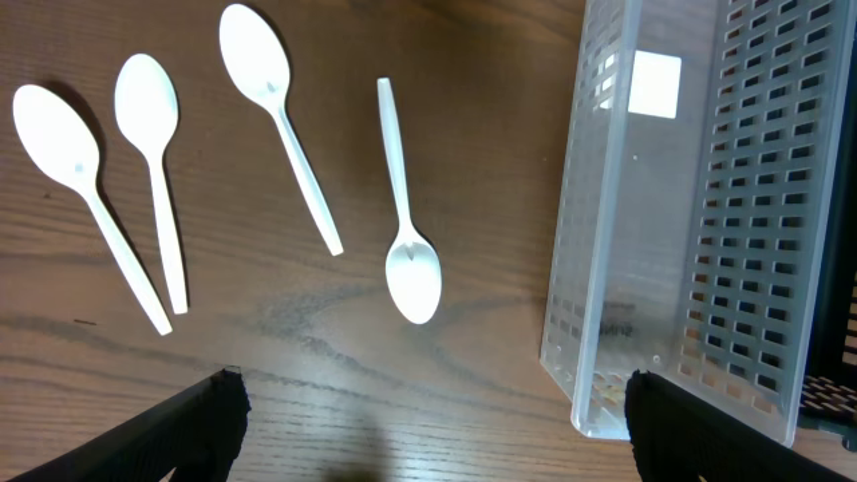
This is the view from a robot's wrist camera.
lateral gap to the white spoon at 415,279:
1.1 centimetres left.
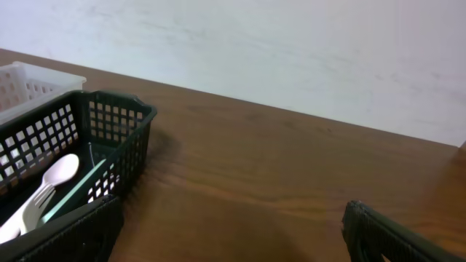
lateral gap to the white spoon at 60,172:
21.5 centimetres left.
